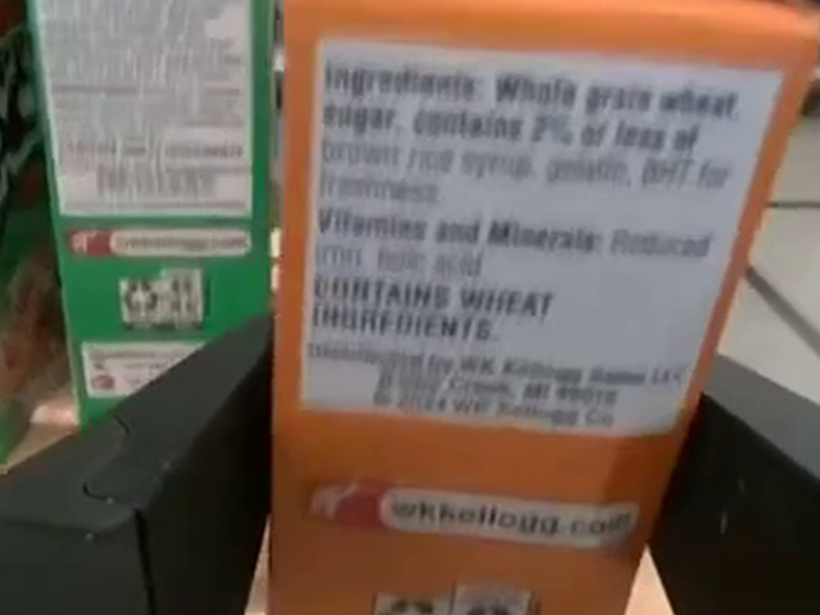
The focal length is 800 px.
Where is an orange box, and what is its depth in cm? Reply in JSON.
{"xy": [524, 258], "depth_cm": 6.8}
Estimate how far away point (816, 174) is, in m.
3.14
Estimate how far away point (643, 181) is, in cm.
6.4
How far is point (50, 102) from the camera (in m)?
0.14
